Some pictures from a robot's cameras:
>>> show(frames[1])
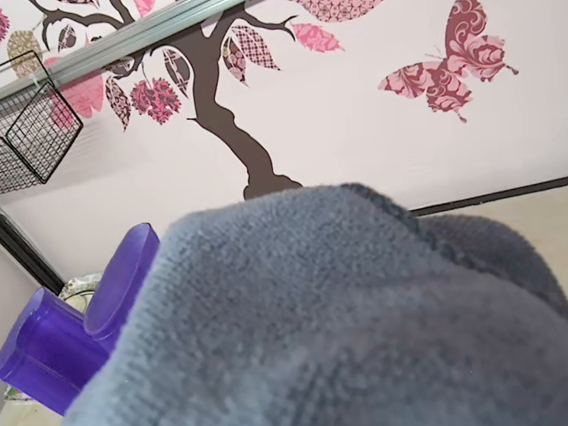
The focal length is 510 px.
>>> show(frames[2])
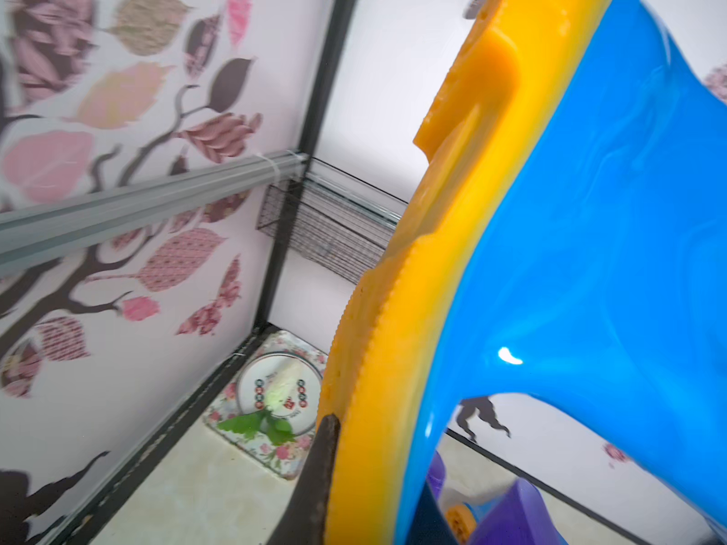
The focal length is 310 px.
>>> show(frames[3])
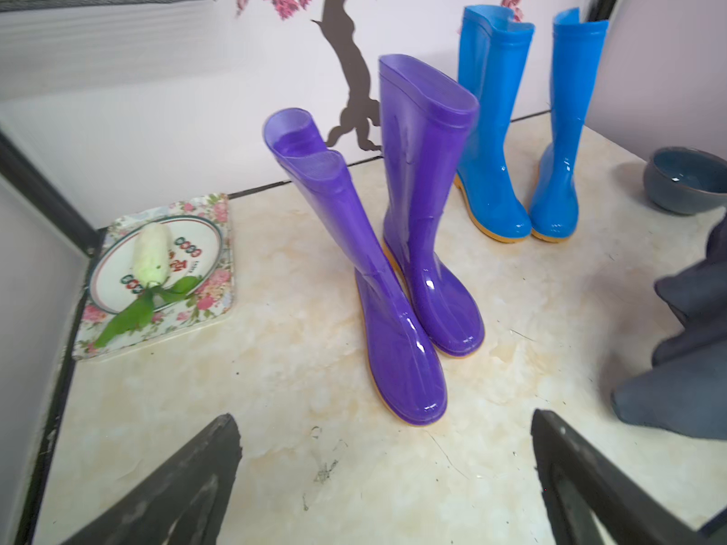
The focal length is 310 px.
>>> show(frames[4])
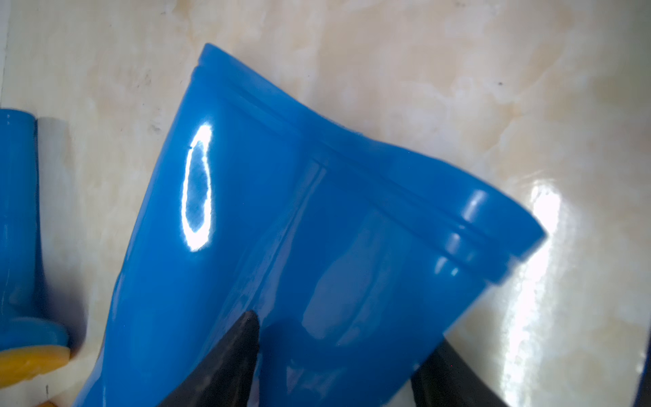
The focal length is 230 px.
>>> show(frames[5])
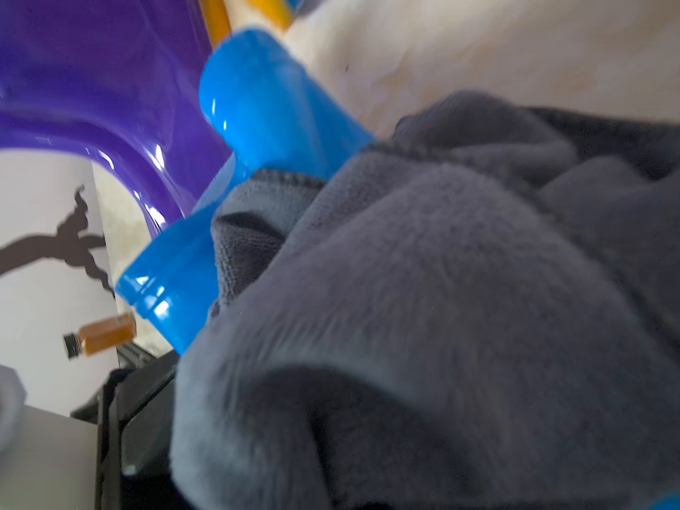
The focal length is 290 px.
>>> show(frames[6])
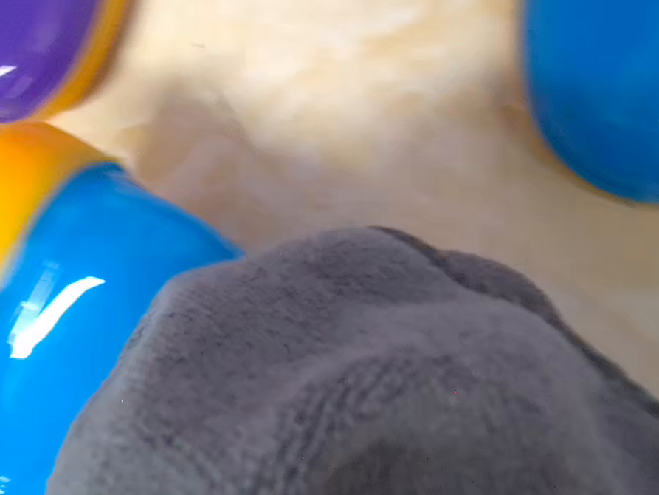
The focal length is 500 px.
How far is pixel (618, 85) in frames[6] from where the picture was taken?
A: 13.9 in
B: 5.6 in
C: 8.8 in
B

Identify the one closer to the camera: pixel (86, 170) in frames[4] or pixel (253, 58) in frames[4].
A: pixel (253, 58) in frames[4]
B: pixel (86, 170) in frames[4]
A

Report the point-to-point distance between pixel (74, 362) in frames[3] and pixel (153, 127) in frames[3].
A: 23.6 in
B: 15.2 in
B

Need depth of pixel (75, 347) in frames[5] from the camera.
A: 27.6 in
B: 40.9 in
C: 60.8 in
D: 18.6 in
D

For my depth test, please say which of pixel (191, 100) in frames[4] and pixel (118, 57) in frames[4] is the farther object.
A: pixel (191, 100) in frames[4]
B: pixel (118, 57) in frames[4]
B

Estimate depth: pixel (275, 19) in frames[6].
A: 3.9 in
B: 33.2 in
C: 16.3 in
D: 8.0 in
D

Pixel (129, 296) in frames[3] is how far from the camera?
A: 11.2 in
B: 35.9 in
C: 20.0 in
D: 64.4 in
C

